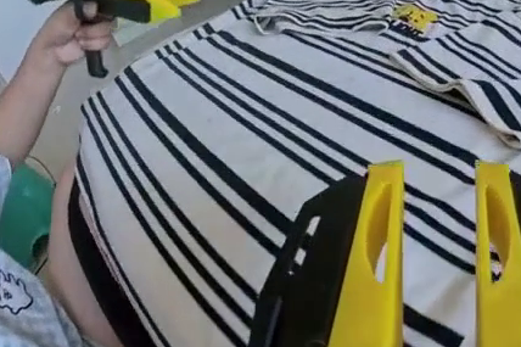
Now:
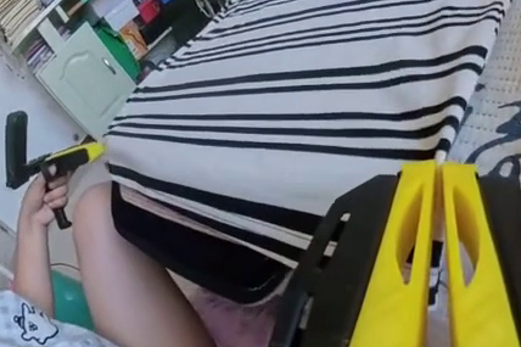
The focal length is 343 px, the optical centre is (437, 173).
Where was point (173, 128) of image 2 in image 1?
[136, 182]
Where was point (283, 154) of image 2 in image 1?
[223, 331]
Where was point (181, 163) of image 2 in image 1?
[133, 250]
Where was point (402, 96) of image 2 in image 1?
hidden
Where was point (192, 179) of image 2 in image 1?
[139, 283]
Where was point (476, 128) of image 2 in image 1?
out of view
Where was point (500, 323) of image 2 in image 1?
moved
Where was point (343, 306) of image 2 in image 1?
on the gripper
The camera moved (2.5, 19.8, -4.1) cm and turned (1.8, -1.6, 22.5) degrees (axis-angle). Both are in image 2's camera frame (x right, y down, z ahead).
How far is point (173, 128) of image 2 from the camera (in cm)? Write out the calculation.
In image 1: (136, 182)
Lens distortion: too large to triangulate
Estimated depth ≈ 33.9 cm
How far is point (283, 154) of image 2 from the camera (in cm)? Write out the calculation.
In image 1: (223, 331)
Lens distortion: too large to triangulate
Estimated depth ≈ 25.9 cm
